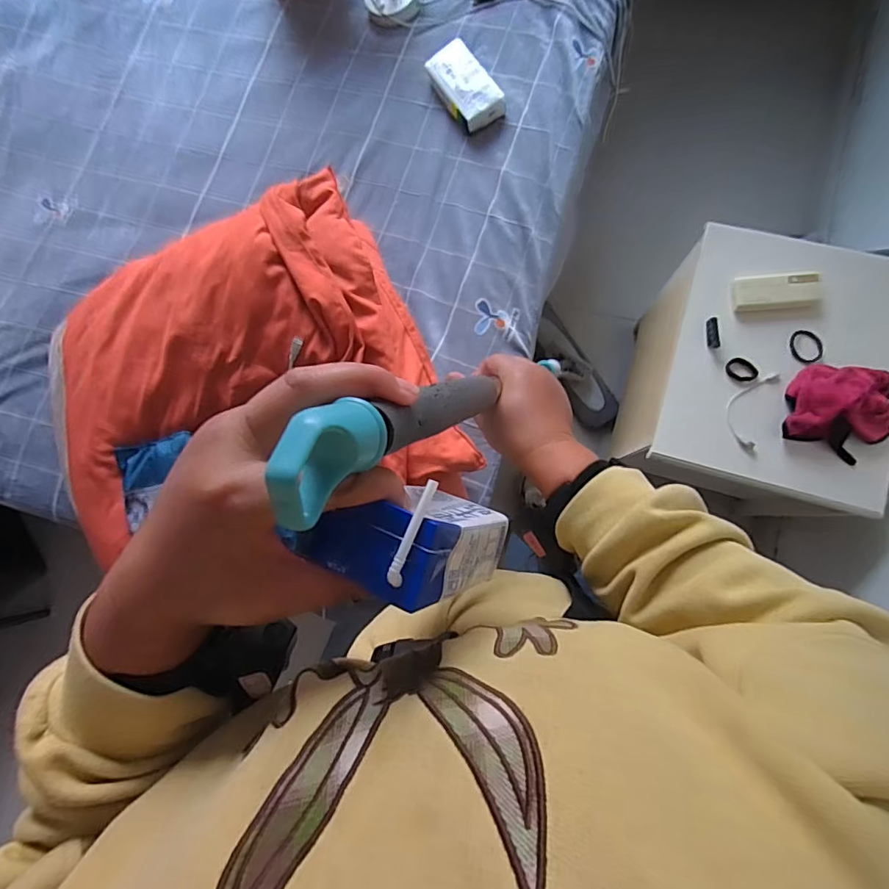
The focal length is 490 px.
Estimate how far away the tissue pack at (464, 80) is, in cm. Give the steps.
Endpoints: (436, 52), (492, 123)
True size ≈ 18.8 cm
Size in pixels = √((492 − 436)² + (123 − 52)²) = 90 px
Distance from the camera = focal length × true size ÷ size in pixels = 490 × 18.8 ÷ 90 = 102.4 cm
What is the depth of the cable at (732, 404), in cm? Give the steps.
Endpoints: (772, 372), (744, 450)
True size ≈ 14.8 cm
Size in pixels = √((772 − 744)² + (450 − 372)²) = 83 px
Distance from the camera = focal length × true size ÷ size in pixels = 490 × 14.8 ÷ 83 = 87.4 cm
